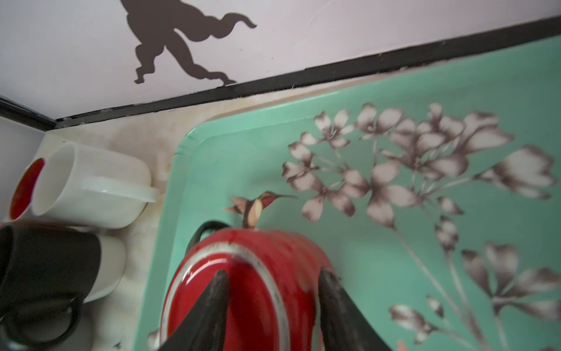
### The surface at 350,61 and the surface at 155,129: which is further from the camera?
the surface at 155,129

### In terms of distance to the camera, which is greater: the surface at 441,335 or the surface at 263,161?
the surface at 263,161

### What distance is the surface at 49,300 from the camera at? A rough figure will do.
0.19 m

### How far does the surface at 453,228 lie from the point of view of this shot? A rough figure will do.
0.13 m

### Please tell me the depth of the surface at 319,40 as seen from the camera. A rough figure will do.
0.22 m

